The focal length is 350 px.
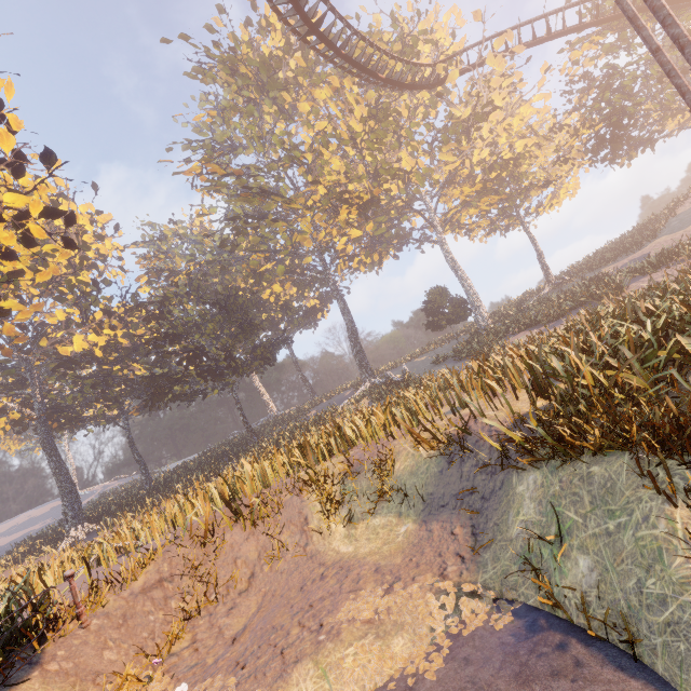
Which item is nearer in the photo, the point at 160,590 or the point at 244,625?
the point at 244,625

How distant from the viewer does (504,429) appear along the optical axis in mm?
5609

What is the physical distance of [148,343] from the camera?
2911 cm

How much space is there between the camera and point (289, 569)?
749 cm

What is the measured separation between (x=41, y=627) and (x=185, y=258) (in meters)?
56.5

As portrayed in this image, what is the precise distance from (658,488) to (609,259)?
123 ft

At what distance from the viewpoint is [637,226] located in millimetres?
37688

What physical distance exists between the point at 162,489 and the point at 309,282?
1238 inches

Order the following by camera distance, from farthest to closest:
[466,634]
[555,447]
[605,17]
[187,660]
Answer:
[605,17] > [187,660] > [555,447] > [466,634]

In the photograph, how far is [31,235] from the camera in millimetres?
14000

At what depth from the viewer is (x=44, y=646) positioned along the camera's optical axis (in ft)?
18.5

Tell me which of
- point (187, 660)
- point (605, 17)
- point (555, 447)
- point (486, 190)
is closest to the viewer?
point (555, 447)

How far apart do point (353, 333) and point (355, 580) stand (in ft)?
108

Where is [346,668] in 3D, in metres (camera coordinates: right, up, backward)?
(0.01, -4.04, -4.31)

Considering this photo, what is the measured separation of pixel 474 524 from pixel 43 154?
18.5 meters

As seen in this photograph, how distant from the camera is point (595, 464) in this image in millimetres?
4344

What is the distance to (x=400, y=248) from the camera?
1773 inches

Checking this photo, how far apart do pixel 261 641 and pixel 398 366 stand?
40.1 m

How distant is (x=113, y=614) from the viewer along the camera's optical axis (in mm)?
6516

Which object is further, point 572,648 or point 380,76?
point 380,76

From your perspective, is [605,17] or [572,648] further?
[605,17]

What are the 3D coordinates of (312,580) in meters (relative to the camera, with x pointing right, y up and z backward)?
(-0.65, -4.65, -6.84)

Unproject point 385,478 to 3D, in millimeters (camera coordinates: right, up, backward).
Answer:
(959, -3157, -8180)
